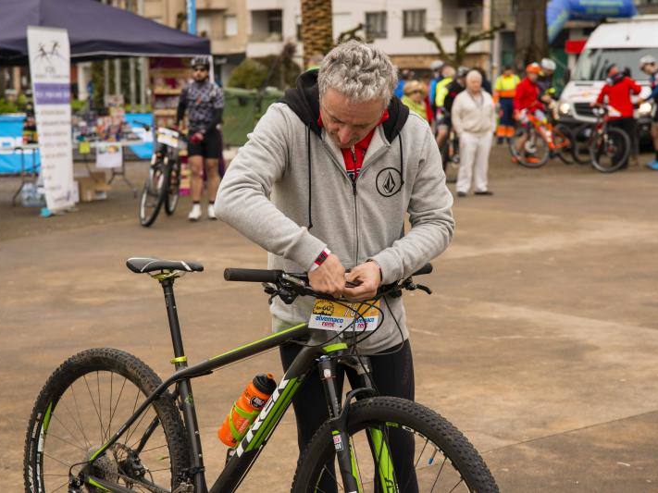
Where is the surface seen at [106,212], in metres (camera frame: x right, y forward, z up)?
(-2.77, 14.31, 0.43)

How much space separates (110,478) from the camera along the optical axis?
367 centimetres

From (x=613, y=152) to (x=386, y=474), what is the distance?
16.2 meters

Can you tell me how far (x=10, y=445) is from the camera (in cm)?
509

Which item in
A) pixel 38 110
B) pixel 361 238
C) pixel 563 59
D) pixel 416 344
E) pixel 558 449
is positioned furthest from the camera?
pixel 563 59

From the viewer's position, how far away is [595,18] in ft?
115

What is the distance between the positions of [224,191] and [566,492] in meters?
2.07

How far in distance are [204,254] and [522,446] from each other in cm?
593

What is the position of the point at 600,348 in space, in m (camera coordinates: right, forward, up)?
(1.59, 6.70, -0.60)

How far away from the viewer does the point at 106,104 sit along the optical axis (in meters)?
16.4

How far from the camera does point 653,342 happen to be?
22.4ft

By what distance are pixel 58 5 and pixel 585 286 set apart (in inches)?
337

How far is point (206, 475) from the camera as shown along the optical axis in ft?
13.8

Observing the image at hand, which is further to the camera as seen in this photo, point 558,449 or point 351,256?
point 558,449

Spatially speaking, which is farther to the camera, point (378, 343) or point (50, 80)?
point (50, 80)

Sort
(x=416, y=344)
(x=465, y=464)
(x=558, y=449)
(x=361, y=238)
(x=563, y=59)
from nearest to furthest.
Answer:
(x=465, y=464) < (x=361, y=238) < (x=558, y=449) < (x=416, y=344) < (x=563, y=59)

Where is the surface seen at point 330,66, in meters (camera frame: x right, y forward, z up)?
(0.00, 3.03, 0.48)

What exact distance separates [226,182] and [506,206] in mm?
10823

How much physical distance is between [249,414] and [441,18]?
60885mm

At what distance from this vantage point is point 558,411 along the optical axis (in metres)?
5.45

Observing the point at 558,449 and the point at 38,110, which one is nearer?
the point at 558,449

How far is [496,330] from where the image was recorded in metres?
7.20

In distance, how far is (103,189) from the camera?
1568 centimetres
